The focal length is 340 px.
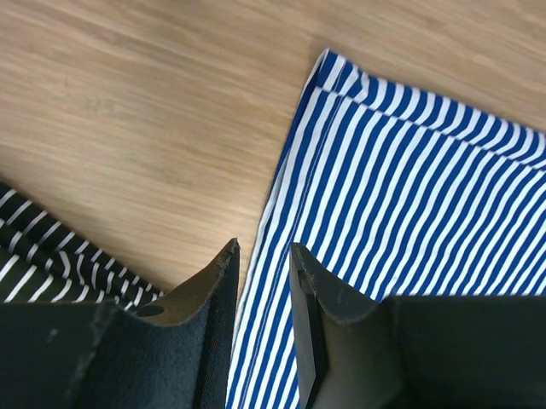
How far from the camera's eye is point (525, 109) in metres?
0.196

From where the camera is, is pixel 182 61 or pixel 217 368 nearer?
pixel 217 368

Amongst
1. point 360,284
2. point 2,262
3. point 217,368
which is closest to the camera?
point 217,368

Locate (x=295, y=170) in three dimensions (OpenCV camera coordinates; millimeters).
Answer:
(13, -21, 199)

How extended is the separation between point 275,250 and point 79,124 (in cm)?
13.5

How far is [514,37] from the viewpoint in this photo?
180 millimetres

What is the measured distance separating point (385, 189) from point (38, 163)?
20.3cm

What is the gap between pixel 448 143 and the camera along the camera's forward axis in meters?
0.197

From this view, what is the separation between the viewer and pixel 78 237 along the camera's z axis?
7.93 inches

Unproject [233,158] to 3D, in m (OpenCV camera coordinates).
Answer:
(-0.023, -0.028, 0.194)

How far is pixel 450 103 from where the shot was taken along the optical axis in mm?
186

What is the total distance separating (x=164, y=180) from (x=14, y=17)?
10.3cm

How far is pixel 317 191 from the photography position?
20.5 centimetres

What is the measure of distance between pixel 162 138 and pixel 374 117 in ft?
0.391

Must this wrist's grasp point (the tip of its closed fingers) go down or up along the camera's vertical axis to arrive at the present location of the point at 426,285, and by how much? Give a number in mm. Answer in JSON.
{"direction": "down", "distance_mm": 39}

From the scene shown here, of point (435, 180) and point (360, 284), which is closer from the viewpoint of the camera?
point (435, 180)

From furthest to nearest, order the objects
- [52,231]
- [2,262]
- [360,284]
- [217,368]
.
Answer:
[360,284]
[52,231]
[2,262]
[217,368]

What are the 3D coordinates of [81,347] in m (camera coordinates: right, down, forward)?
(-0.018, 0.013, 0.031)

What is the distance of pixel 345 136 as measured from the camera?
7.63 inches

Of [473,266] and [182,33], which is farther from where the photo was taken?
[473,266]

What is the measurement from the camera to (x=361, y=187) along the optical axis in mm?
206

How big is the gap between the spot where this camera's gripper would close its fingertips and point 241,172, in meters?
0.063

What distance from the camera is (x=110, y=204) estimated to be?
0.198 m

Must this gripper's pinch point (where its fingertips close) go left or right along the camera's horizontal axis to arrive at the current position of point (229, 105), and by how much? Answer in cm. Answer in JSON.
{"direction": "left", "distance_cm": 2.1}

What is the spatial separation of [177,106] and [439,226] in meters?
0.180

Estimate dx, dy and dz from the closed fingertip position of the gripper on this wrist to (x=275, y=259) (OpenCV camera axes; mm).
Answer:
(4, 17, 70)

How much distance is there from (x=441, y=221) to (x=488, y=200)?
33 mm
